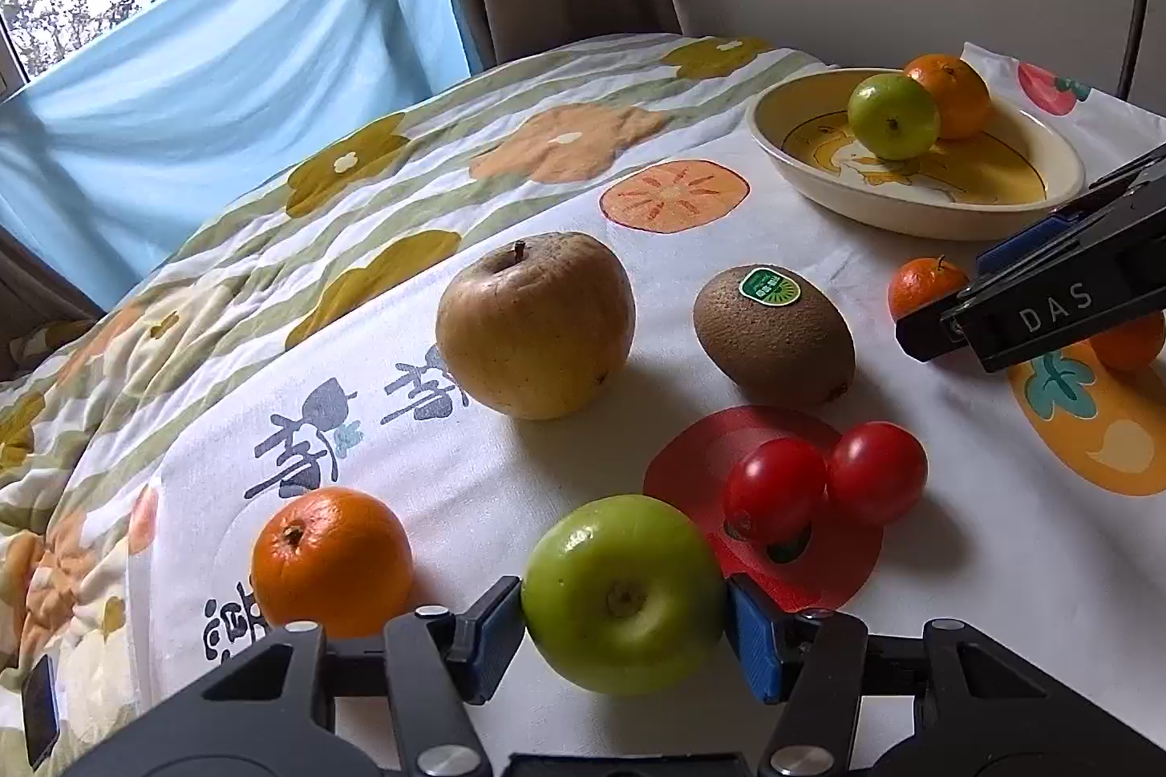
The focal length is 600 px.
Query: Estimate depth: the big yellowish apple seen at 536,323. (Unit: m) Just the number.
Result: 0.192
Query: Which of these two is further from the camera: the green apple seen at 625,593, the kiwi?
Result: kiwi
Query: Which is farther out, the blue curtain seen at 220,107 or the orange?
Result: blue curtain
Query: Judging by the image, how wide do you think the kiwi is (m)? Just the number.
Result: 0.062
